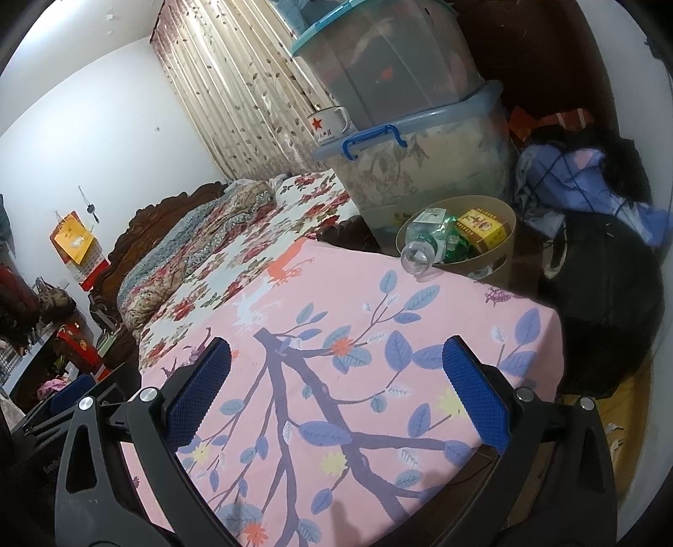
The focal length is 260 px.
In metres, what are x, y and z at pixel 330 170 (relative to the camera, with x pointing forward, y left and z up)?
(1.537, 0.034, 0.622)

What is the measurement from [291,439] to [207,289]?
0.95 metres

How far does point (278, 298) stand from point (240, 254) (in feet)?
2.53

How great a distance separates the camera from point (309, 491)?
16.4 cm

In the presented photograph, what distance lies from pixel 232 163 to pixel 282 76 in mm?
1217

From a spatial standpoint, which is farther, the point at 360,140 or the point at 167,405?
the point at 360,140

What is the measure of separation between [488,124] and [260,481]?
26.76 inches

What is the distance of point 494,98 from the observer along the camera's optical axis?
394 mm

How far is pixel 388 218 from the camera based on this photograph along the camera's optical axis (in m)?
0.68

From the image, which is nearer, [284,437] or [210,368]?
[210,368]

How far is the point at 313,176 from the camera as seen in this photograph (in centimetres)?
162.7

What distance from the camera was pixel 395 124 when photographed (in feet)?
1.44

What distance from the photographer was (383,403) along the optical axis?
21.5 cm

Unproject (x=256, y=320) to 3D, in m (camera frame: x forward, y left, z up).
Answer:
(0.456, 0.146, -0.092)

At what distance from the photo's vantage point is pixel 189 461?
22.9 cm

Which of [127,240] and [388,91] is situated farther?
[127,240]

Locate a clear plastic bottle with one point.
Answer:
(420,250)

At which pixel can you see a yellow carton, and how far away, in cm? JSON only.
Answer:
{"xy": [481, 224], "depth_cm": 36.2}

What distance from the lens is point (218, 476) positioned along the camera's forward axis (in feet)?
0.66
